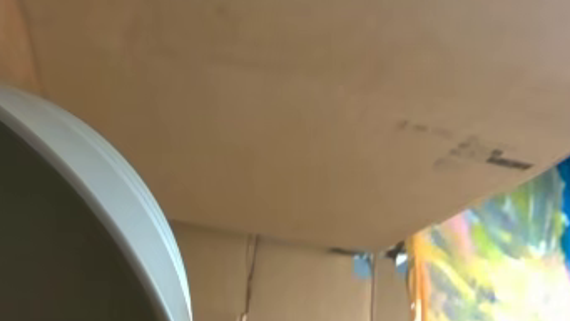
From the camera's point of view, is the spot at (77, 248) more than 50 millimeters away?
Yes.

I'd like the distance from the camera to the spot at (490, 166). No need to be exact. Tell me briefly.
Looks like 905 millimeters.

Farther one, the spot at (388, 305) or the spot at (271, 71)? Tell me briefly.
The spot at (388, 305) is further away.

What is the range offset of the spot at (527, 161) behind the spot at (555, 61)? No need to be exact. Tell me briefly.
Roughly 211 millimeters.

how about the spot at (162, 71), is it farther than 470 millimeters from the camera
Yes.

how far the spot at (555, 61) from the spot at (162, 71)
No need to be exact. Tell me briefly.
That's roughly 465 millimeters.

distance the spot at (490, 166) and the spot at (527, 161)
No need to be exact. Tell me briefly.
About 50 millimeters.

